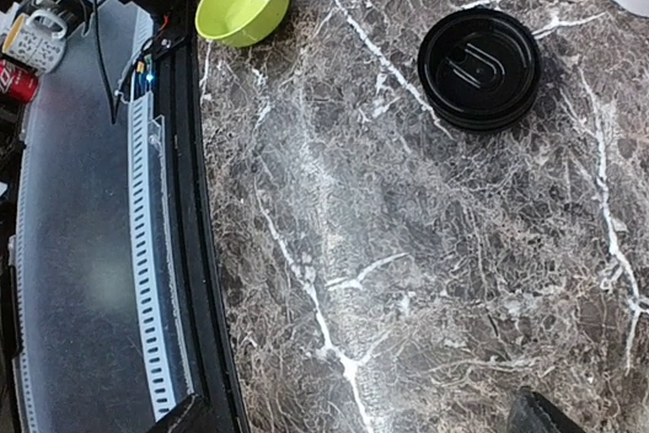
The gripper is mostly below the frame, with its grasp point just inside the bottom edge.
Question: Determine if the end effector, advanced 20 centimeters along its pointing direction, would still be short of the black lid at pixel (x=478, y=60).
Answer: Yes.

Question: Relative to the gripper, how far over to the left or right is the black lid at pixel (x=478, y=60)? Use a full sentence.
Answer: The lateral move that lines the hand up with the black lid at pixel (x=478, y=60) is 8.5 centimeters to the right.

